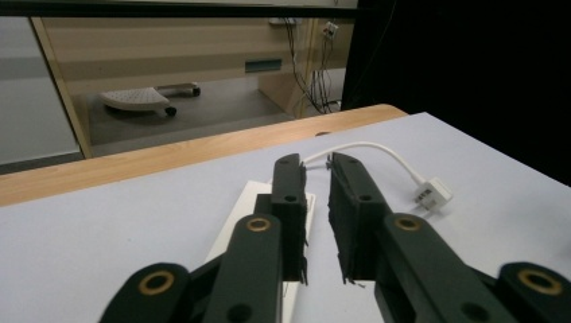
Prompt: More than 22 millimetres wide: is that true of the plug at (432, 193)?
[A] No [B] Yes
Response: B

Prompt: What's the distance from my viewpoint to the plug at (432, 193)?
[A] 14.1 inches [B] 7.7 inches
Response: A

